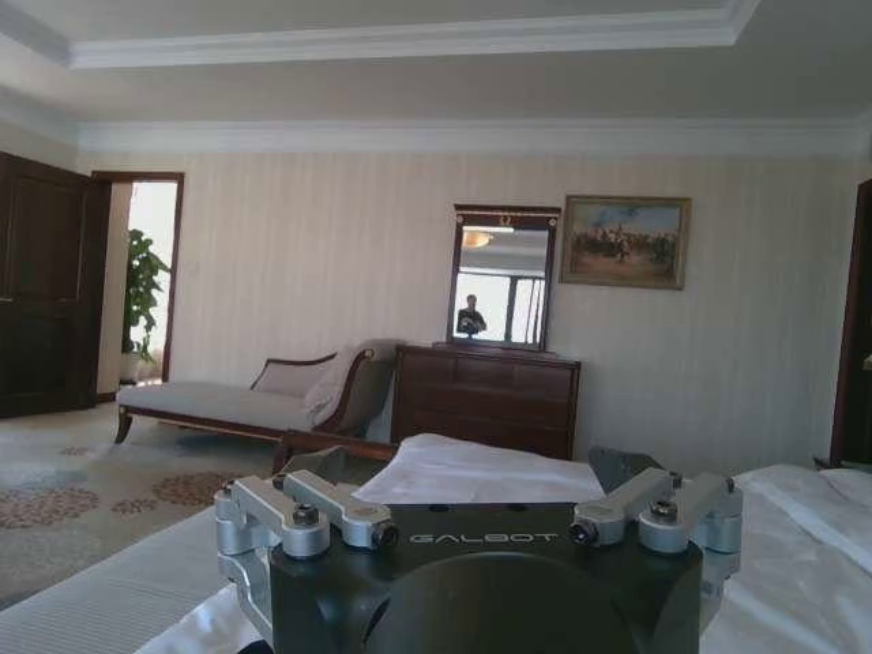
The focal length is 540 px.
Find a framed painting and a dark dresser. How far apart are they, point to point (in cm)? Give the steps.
Framed painting: at (624, 241), depth ≈ 355.8 cm
Dark dresser: at (487, 398), depth ≈ 330.3 cm
Difference in the image plane ≈ 137.7 cm
Depth difference = 355.8 − 330.3 = 25.5 cm
Distance = √(difference in the image plane² + depth difference²) = √(137.7² + 25.5²) = 140.0 cm
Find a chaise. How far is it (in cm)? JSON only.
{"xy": [240, 403], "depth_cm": 353.8}
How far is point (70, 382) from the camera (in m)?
4.441
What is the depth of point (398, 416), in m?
3.444
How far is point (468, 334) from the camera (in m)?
3.776
